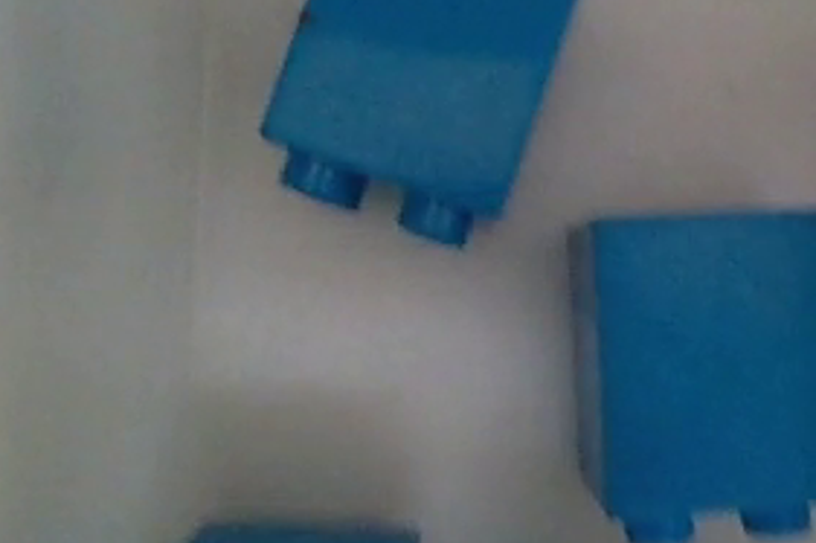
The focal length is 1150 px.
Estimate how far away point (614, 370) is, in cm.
14.4
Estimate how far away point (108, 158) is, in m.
0.127
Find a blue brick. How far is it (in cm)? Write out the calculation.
Pixel: (413, 76)
Edge pixels: (302, 10), (542, 97)
Apparent span = √((542 - 302)² + (97 - 10)²) = 255 px
Real span ≈ 3.1 cm
Distance = focal length · real span / apparent span = 1150 · 3.1 / 255 = 14.0 cm
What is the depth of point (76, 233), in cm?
11.9
